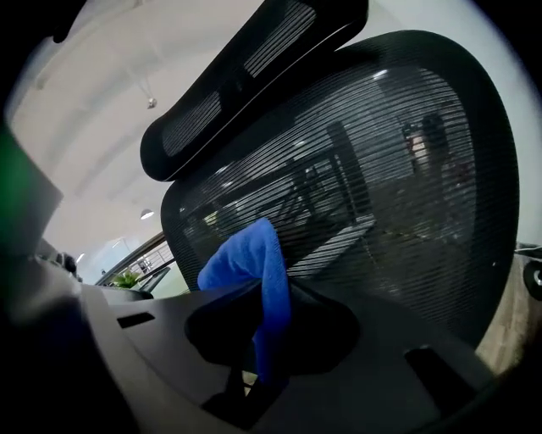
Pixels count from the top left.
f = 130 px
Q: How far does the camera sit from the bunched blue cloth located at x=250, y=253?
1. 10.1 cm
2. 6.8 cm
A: 1
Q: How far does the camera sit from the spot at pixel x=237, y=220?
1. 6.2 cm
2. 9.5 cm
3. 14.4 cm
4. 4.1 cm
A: 3
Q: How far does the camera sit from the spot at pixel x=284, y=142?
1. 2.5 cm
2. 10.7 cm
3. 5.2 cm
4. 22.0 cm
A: 2
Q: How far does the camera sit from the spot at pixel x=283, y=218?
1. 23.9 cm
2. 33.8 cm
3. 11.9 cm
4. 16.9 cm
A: 3
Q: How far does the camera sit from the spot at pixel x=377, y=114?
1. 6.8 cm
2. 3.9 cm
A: 1
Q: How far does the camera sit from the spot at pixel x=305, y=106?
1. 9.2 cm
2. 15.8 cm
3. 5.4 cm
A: 1
